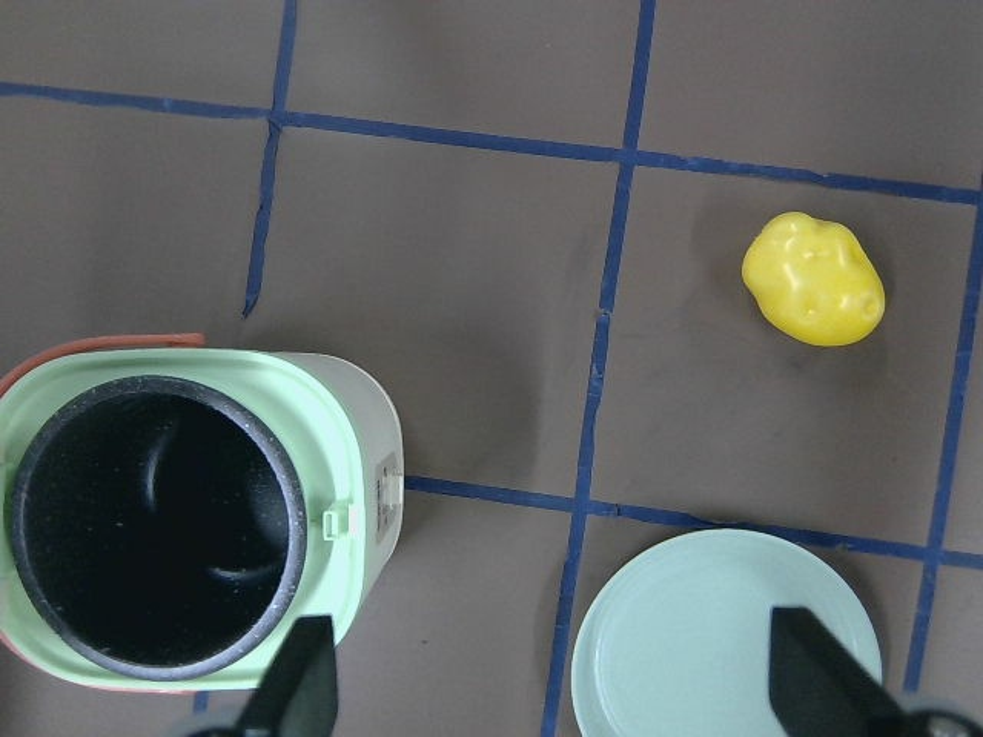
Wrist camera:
[INFO] horizontal and vertical end effector correction for the pepper near [814, 283]: 18.1 centimeters right, then 8.5 centimeters up
[INFO] the pepper near [814, 283] forward offset from the gripper tips along the approach axis: 27.9 centimeters
